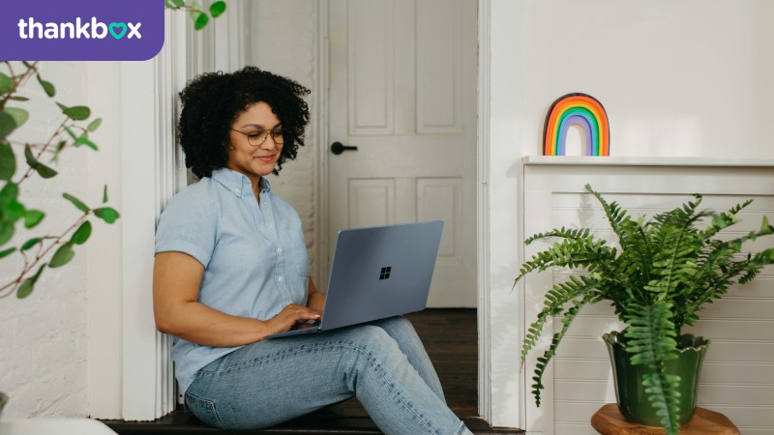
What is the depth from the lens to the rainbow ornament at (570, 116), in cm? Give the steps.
Opposite edges: (543, 125), (609, 125)
Physical size across the view: about 18.0 cm
Apparent size = 609 - 543 = 66 px
Focal length: about 640 px
Distance = focal length * physical size / apparent size = 640 * 18.0 / 66 = 174.5 cm
